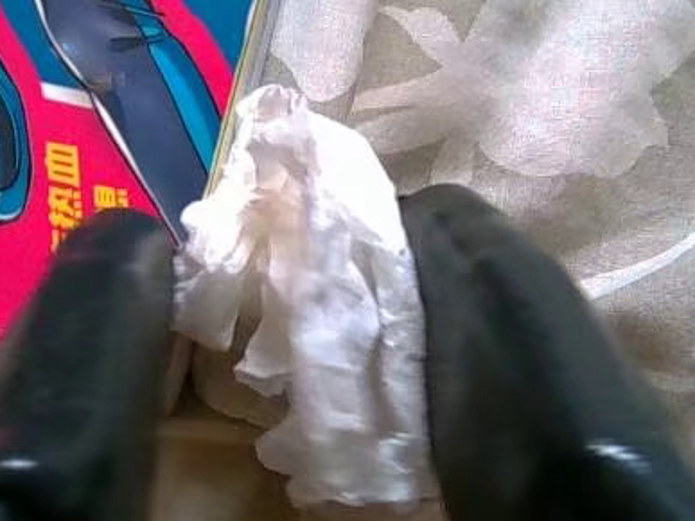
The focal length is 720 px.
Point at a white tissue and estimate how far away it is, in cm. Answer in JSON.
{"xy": [297, 257], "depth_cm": 8.5}
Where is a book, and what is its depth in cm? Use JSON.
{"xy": [29, 79], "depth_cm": 10.0}
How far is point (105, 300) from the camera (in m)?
0.071
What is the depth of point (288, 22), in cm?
9.8
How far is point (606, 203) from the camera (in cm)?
9.7
